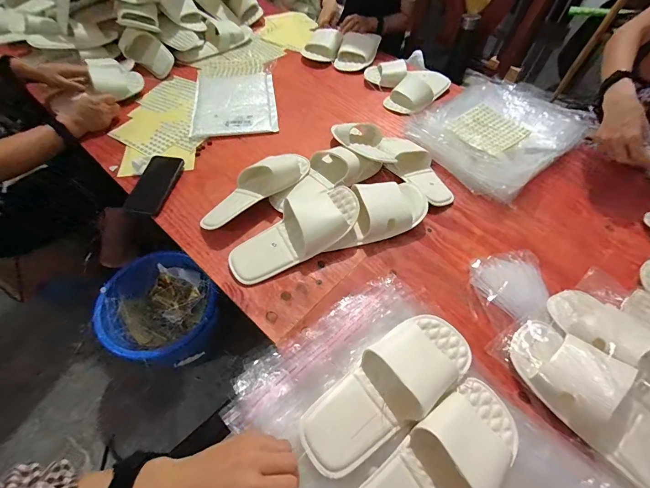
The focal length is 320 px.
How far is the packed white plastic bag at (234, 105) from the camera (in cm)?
88.5
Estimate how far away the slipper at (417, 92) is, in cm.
91.7
